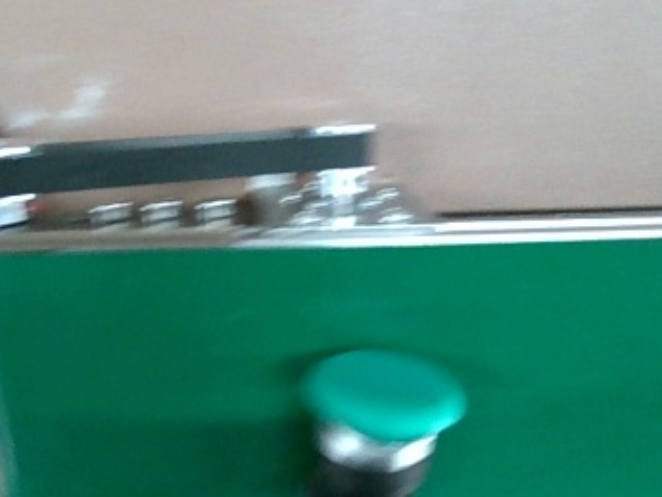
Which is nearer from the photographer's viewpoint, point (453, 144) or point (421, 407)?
point (421, 407)

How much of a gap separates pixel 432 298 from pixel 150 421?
0.087m

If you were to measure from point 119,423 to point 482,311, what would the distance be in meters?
0.107

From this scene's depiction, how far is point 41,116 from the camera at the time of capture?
24.8 centimetres

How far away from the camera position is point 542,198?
27.7 cm

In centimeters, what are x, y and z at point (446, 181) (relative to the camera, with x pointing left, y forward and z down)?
(-4.0, 27.1, -2.4)

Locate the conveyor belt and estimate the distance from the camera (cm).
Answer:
[620,426], 22.4 cm

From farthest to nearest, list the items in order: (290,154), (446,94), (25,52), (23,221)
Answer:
(446,94), (25,52), (290,154), (23,221)

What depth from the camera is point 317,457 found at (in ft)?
0.707

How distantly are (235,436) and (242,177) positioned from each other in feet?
0.246

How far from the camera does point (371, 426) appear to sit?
196 mm

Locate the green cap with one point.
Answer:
(384, 394)

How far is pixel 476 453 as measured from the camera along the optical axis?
221mm

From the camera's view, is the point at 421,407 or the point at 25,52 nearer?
the point at 421,407

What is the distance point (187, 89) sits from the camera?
0.252m

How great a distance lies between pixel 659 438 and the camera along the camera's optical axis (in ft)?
0.742

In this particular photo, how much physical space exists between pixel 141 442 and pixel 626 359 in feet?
0.460

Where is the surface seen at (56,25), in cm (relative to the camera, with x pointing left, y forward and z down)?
(9.1, 24.1, -7.4)

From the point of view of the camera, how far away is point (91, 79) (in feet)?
0.809
